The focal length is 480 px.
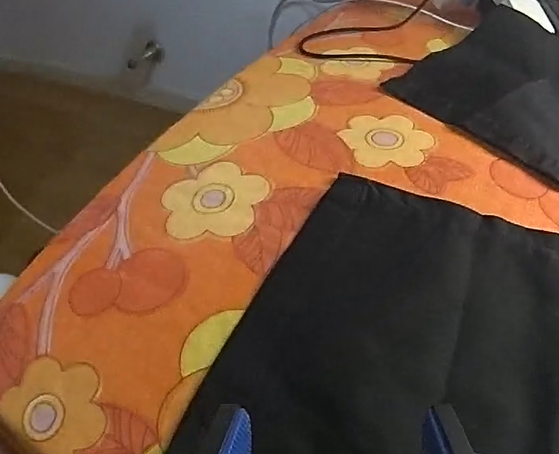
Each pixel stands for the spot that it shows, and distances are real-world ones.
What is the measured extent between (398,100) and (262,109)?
103mm

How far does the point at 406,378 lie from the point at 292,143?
0.179 meters

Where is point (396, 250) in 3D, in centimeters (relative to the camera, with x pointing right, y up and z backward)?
(6.0, -1.1, -24.5)

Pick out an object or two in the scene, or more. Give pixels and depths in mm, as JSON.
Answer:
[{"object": "black woven-cloth pants", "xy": [542, 336], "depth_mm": 200}, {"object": "orange flower-printed cotton bedcover", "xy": [190, 210], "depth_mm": 278}, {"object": "orange floral bedspread", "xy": [128, 273], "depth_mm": 248}]

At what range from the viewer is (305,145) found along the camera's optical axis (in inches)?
12.47

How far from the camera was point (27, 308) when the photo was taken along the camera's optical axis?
0.236 meters

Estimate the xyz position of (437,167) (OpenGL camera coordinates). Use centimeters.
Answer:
(9.9, 4.0, -29.5)

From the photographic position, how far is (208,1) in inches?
30.35

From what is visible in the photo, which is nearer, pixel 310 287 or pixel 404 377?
pixel 404 377

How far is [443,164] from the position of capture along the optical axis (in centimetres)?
29.8

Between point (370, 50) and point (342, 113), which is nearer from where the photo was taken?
point (342, 113)

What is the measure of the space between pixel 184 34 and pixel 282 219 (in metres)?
0.711

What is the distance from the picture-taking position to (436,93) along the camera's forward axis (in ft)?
1.161

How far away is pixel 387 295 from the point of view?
225 millimetres

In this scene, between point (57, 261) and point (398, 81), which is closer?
point (57, 261)

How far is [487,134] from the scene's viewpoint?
0.315m

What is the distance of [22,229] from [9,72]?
71.4 cm

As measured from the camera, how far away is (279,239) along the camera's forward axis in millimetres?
258
